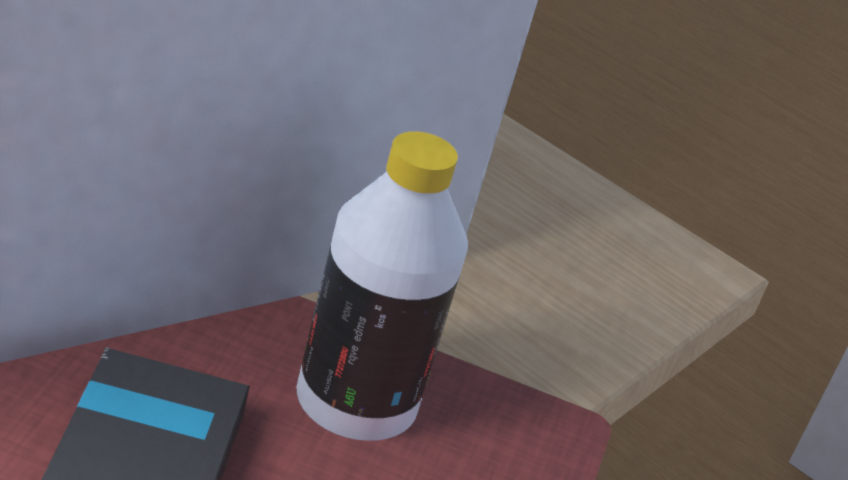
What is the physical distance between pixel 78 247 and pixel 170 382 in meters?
0.08

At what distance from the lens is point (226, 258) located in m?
0.78

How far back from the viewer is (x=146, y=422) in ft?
2.29

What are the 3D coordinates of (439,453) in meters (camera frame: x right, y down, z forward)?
(0.008, 0.105, 0.756)

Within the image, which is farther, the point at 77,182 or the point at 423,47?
the point at 423,47

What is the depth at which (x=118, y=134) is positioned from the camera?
2.267ft

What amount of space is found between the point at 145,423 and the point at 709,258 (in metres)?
0.40

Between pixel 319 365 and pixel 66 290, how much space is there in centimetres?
12.5

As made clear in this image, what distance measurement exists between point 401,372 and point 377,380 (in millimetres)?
12

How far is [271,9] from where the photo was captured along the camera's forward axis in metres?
0.70

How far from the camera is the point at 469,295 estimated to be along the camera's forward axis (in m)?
0.86

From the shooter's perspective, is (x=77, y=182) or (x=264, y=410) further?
(x=264, y=410)

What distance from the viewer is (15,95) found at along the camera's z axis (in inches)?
25.47

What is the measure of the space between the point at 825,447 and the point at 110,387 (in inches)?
53.46

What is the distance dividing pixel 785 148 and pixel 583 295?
70.64 inches

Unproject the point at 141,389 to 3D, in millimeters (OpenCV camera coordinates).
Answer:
(-131, 69, 714)

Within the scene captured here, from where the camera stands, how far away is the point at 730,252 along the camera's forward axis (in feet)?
7.55

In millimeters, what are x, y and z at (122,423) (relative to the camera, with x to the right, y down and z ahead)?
(-135, 82, 694)

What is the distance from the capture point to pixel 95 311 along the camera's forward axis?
0.75 m

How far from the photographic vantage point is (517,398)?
0.80 metres

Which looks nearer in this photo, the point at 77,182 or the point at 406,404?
the point at 77,182
